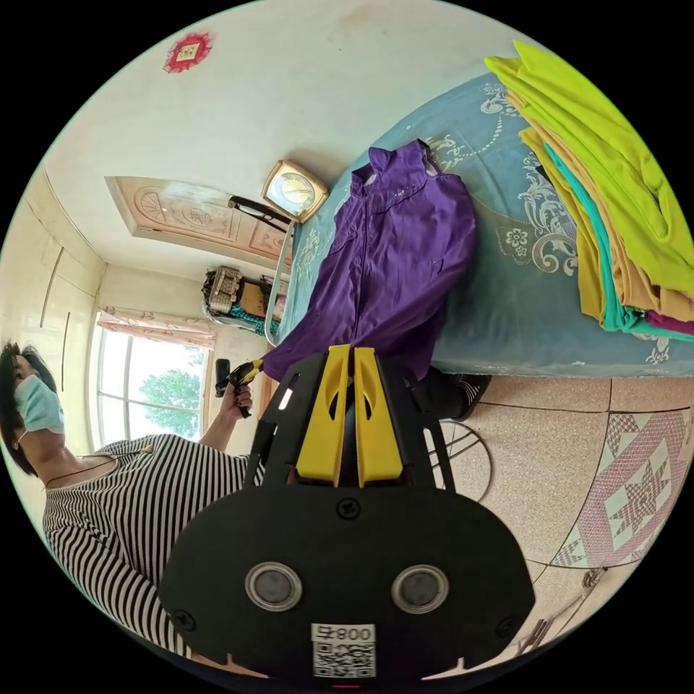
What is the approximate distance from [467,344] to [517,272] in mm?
152

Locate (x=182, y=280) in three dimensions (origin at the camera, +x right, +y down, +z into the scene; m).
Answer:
(-2.573, -1.072, 2.354)

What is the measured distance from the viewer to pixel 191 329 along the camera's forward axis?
244.8cm

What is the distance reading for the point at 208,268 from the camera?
215.9 cm

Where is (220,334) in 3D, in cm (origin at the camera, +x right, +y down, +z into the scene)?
(-199.3, -25.6, 273.3)

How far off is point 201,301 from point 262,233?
5.682ft

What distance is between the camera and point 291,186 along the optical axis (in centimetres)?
95.9

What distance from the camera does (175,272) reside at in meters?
2.19

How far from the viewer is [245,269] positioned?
2222mm

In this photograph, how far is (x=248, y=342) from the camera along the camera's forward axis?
2.99 metres

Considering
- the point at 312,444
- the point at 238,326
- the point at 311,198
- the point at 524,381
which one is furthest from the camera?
the point at 238,326

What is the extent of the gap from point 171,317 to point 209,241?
4.597ft

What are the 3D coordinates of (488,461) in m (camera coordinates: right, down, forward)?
(0.588, 0.471, 0.668)

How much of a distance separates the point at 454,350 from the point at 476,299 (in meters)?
0.10

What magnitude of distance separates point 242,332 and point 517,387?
131.20 inches

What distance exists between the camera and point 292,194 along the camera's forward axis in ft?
3.36

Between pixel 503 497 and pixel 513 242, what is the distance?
929 millimetres

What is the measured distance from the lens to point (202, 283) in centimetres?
254.4

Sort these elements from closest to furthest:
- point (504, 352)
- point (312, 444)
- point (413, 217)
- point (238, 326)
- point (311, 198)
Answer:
point (312, 444)
point (504, 352)
point (413, 217)
point (311, 198)
point (238, 326)

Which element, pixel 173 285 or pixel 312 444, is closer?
pixel 312 444

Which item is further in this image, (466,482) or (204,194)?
(204,194)

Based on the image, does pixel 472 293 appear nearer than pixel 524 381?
Yes

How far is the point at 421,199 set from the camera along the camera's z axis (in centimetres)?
40.0
